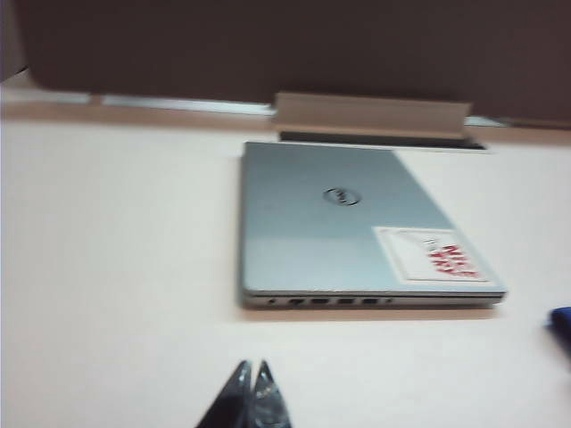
I'm wondering how far the point at column 70, row 331 is from the point at column 289, row 297.
A) 16.1cm
B) 8.0cm
C) 4.0cm
A
what is distance between the point at column 366, row 105 and the point at column 213, row 332
A) 56.7cm
B) 248.1cm
C) 118.6cm
D) 27.1cm
A
What distance separates the point at column 366, row 105 from the camera?
A) 75.1cm
B) 39.9cm
C) 141.4cm
A
